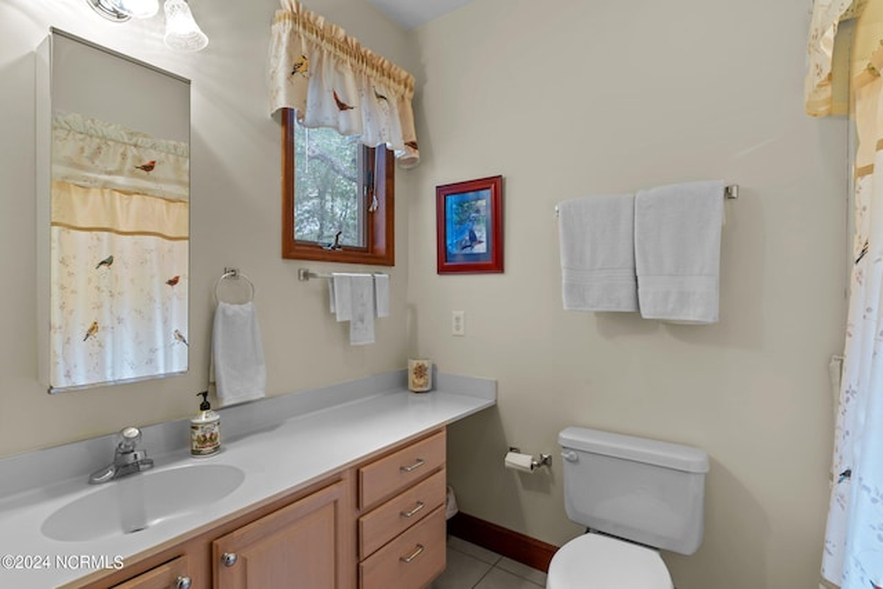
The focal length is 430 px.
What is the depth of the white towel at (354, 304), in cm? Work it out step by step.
Opposite edges: (351, 273), (354, 345)
True span ≈ 31.9 cm
Apparent span = √((354 - 351)² + (345 - 273)²) = 72 px
Distance = focal length · true span / apparent span = 430 · 31.9 / 72 = 190.5 cm
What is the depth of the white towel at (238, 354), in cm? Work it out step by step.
Opposite edges: (230, 303), (242, 402)
True span ≈ 35.0 cm
Apparent span = √((242 - 230)² + (402 - 303)²) = 100 px
Distance = focal length · true span / apparent span = 430 · 35.0 / 100 = 150.5 cm
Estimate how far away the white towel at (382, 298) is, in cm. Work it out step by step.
Opposite edges: (380, 273), (383, 317)
True span ≈ 20.5 cm
Apparent span = √((383 - 380)² + (317 - 273)²) = 44 px
Distance = focal length · true span / apparent span = 430 · 20.5 / 44 = 200.3 cm
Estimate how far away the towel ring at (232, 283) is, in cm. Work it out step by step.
Opposite edges: (215, 286), (254, 287)
True span ≈ 14.0 cm
Apparent span = √((254 - 215)² + (287 - 286)²) = 39 px
Distance = focal length · true span / apparent span = 430 · 14.0 / 39 = 154.4 cm
